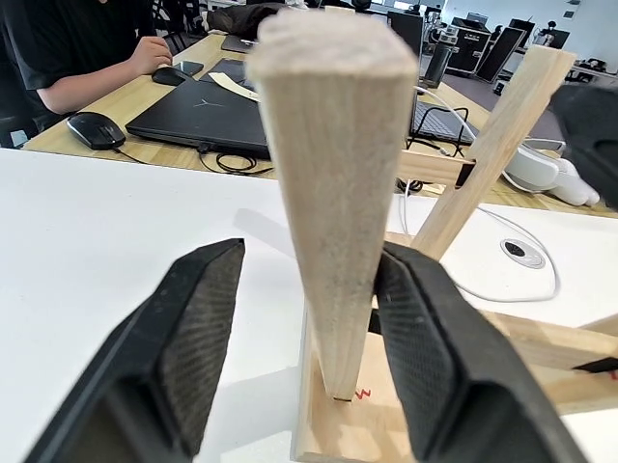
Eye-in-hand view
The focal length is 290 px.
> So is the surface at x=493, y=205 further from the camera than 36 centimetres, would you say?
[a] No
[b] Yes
b
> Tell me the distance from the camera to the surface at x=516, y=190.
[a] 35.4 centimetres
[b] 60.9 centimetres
b
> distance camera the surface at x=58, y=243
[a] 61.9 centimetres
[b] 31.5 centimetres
b
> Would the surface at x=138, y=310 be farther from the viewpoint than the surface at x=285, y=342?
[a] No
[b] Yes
a
